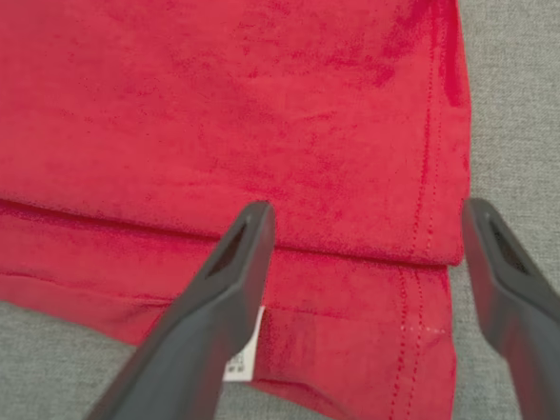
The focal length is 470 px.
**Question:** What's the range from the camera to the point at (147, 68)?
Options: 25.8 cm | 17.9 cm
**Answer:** 17.9 cm

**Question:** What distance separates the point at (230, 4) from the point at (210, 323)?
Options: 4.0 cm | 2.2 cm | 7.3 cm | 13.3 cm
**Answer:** 13.3 cm

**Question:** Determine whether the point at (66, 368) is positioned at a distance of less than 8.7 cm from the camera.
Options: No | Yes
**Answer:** No

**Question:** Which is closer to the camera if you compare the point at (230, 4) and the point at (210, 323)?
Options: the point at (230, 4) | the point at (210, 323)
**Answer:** the point at (210, 323)

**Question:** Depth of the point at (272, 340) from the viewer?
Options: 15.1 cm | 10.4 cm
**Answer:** 15.1 cm

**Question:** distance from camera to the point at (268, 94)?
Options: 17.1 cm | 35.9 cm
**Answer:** 17.1 cm

